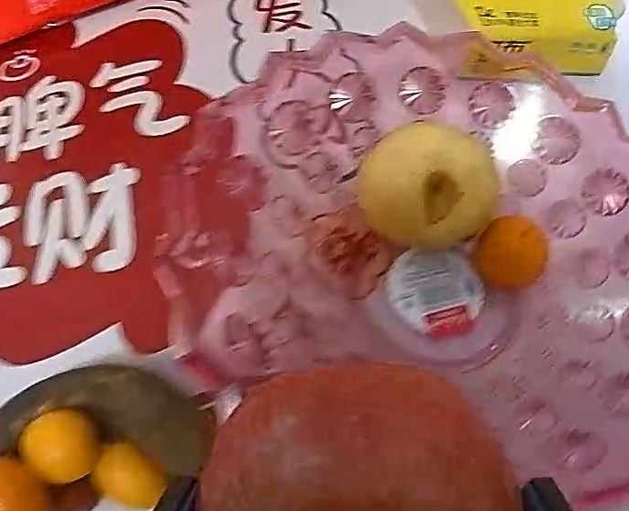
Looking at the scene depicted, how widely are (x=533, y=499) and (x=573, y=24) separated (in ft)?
1.219

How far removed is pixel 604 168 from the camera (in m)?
0.299

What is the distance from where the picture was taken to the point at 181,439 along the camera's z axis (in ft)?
0.672

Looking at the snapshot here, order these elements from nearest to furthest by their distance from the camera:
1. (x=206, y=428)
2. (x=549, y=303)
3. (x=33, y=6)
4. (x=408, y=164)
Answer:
(x=206, y=428) → (x=408, y=164) → (x=549, y=303) → (x=33, y=6)

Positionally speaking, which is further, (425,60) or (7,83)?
(7,83)

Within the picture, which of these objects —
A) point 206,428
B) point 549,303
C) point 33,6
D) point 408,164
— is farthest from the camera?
point 33,6

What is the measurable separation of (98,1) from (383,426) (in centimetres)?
42.6

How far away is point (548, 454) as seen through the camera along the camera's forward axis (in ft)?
0.727

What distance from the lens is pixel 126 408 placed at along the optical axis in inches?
8.75

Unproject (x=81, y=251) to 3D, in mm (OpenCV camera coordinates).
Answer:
(-134, -6, 306)

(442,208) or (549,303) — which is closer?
(442,208)

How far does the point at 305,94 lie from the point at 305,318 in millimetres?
121

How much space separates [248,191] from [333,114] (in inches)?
2.77

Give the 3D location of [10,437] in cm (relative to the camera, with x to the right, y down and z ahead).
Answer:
(-14.3, 7.8, 22.5)

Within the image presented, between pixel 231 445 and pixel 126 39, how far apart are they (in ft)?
1.245

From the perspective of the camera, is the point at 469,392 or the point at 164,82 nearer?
the point at 469,392

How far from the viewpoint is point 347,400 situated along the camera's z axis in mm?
96

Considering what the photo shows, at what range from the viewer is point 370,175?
0.919ft

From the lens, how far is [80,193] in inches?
12.79

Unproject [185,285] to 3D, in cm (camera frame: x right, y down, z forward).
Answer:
(-5.2, 1.1, 22.4)

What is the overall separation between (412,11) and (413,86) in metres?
0.149

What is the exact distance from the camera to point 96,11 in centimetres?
41.1

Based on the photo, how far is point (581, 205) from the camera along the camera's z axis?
1.000ft
